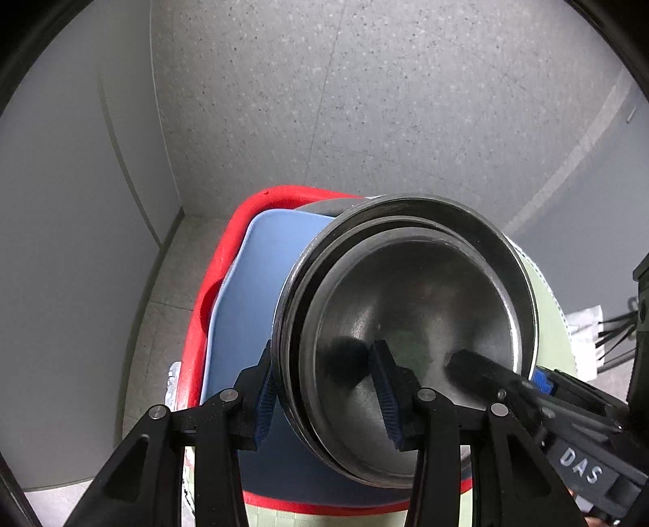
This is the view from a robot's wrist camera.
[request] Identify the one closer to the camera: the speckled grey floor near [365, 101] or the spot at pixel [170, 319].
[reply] The speckled grey floor near [365, 101]
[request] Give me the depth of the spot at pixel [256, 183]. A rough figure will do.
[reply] 100 cm
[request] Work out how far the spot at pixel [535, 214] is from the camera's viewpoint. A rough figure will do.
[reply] 88 cm
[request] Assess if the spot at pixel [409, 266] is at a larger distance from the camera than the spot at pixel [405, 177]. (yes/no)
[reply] No
